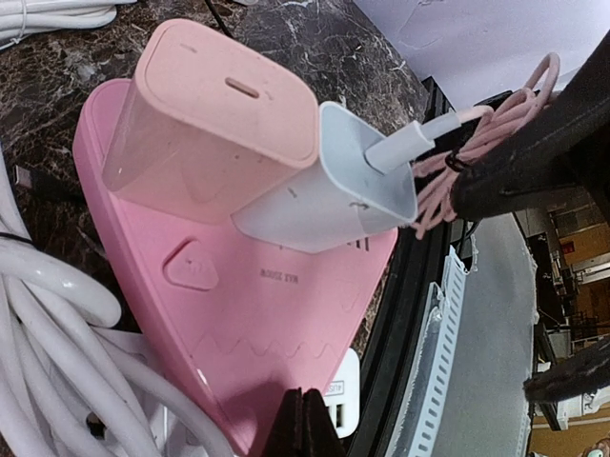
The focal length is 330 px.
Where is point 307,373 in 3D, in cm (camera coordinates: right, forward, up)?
(0.4, 10.4, -4.9)

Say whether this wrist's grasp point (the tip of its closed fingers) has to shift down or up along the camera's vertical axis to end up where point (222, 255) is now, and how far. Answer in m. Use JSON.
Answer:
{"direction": "up", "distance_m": 0.046}

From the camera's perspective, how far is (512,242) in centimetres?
55.9

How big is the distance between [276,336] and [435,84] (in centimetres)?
56.8

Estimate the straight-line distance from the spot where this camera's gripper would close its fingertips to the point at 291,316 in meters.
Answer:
0.029

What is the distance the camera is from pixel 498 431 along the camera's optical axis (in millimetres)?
330

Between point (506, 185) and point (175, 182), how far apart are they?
80mm

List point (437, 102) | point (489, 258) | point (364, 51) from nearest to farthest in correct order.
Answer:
point (364, 51) < point (489, 258) < point (437, 102)

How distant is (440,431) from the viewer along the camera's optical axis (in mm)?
241

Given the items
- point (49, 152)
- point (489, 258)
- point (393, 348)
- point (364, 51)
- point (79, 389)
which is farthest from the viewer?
point (489, 258)

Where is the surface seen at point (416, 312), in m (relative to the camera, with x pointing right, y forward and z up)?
(0.102, 0.261, -0.071)

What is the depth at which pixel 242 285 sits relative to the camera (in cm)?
9.8

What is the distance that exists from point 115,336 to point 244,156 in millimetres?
72

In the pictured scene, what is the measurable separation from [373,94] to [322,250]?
0.268 m

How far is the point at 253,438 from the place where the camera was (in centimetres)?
8.4

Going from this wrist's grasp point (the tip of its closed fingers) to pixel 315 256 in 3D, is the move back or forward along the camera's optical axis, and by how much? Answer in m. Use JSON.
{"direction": "forward", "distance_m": 0.030}

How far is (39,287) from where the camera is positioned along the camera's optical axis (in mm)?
63

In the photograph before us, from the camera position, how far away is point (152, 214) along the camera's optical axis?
8.5 cm

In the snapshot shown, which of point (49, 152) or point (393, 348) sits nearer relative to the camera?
point (49, 152)

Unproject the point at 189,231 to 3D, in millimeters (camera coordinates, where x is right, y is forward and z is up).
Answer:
(-31, 91, -1)

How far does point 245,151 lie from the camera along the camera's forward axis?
62mm

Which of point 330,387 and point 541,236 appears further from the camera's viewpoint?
point 541,236

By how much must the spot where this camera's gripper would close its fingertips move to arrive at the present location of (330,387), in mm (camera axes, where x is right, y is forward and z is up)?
(14, 53, -23)

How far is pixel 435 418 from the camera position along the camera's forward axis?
0.789 feet

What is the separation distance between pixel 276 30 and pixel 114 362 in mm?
281

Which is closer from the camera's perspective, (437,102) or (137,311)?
(137,311)

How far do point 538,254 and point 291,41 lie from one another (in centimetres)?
366.4
